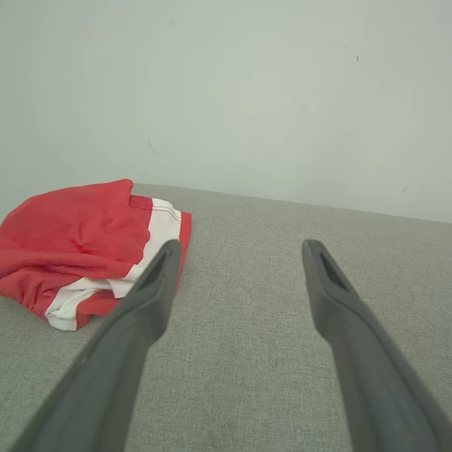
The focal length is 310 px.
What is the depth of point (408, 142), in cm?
60.9
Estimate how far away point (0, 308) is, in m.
0.260
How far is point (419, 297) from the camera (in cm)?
31.1
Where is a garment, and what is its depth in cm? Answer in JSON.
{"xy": [80, 237], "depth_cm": 26.9}
